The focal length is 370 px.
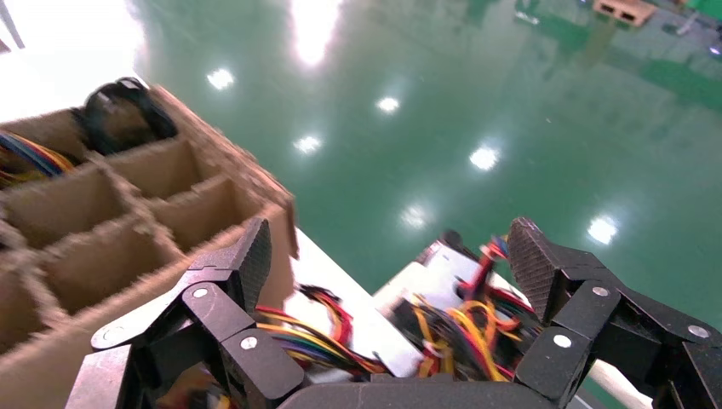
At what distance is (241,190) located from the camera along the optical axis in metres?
0.397

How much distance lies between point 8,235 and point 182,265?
144 mm

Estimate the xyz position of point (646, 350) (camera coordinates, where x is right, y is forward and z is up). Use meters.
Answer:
(0.070, 0.091, -0.035)

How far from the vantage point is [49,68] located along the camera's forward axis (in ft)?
2.512

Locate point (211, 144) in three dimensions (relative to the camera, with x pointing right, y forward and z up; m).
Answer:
(-0.162, 0.394, 0.068)

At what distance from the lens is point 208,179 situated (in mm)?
437

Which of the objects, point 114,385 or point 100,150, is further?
point 100,150

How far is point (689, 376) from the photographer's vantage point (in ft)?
0.262

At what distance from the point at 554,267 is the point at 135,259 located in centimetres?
37.7

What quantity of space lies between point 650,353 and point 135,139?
1.585 feet

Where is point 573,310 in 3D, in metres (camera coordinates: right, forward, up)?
(0.052, 0.091, -0.025)

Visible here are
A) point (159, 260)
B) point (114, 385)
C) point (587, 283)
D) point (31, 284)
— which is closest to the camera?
point (114, 385)

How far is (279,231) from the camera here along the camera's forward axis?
0.363 metres

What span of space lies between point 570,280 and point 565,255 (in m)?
0.014

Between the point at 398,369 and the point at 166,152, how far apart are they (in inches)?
13.30

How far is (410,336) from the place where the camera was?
32.7 cm

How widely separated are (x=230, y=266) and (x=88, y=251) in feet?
0.960

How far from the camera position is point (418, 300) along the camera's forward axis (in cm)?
35.3

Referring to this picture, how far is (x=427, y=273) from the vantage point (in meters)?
0.378

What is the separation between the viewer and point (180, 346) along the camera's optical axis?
0.094 m

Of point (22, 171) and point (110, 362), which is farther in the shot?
point (22, 171)

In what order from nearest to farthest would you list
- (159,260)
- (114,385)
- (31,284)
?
(114,385) → (31,284) → (159,260)

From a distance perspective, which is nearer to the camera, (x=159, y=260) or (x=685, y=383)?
(x=685, y=383)
